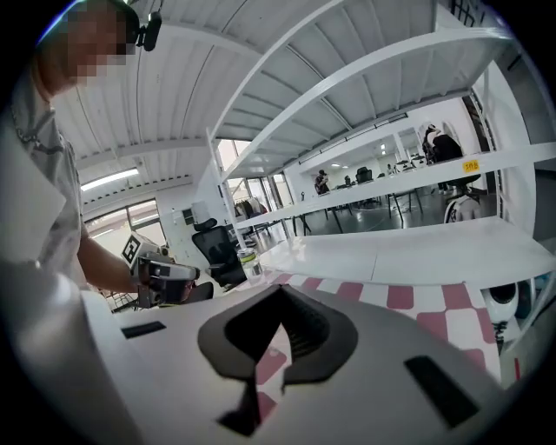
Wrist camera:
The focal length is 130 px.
Relative to the camera, pixel (x=299, y=189) sits at a depth of 20.2ft.
Checking pixel (x=290, y=111) against pixel (x=172, y=208), the farther from the camera turns out to be pixel (x=172, y=208).
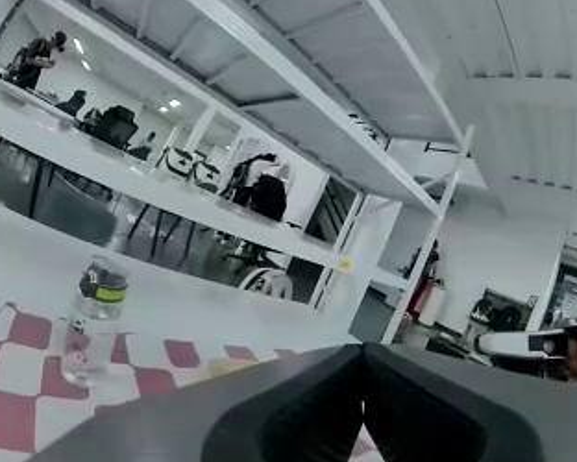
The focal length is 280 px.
Relative to the camera, the green-banded cap at (x=104, y=289) sits at a depth of 1.1ft.
Checking pixel (x=498, y=148) against pixel (x=319, y=161), the farther from the camera turns out to be pixel (x=498, y=148).
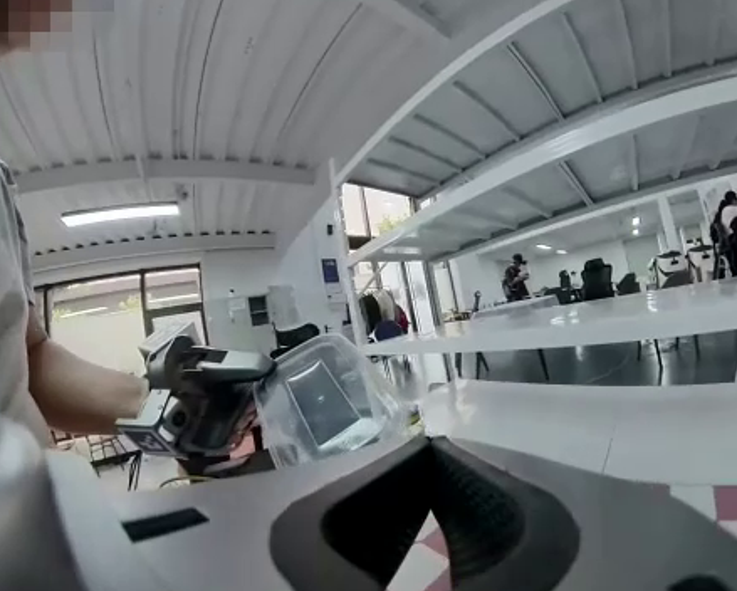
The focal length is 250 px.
Relative to the camera, pixel (x=277, y=259) sits at a depth of 14.1ft.
Checking pixel (x=235, y=334) against pixel (x=308, y=435), the farther from the camera turns out to be pixel (x=235, y=334).
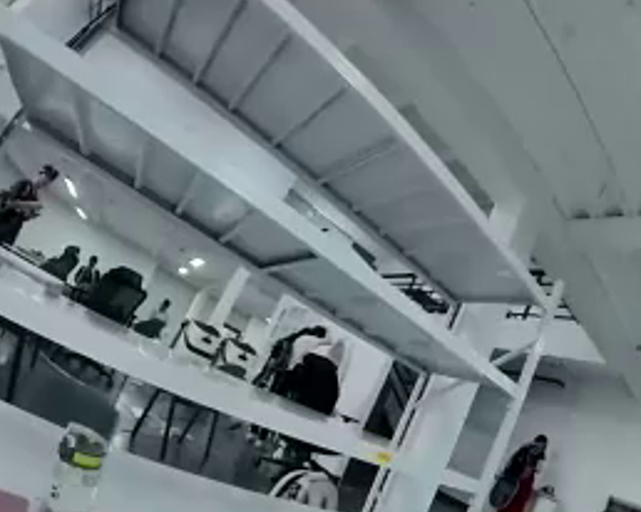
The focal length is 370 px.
Relative to the camera, pixel (x=356, y=446) sits at a depth of 3.0ft.
Checking pixel (x=239, y=346) against pixel (x=363, y=480), the farther from the camera turns out to be pixel (x=239, y=346).
